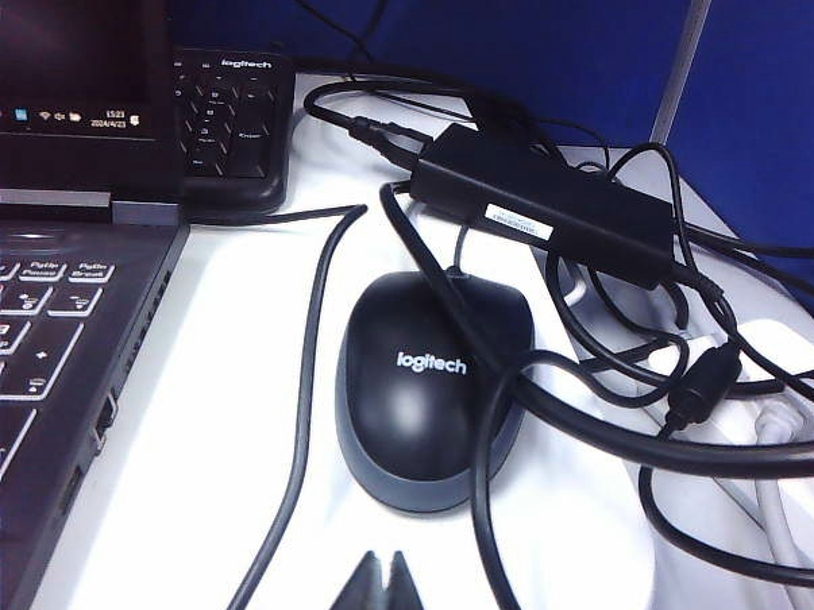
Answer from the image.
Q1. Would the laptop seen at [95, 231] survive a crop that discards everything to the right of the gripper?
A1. yes

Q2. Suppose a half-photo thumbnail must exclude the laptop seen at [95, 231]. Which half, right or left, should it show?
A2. right

